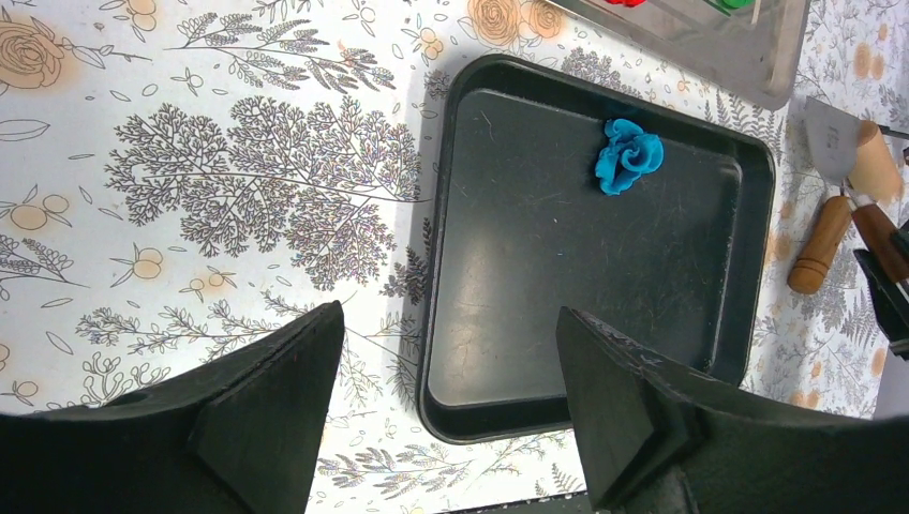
Robot, how far are your fingertips from the ragged blue dough scrap in inches? Digits only.

9.7

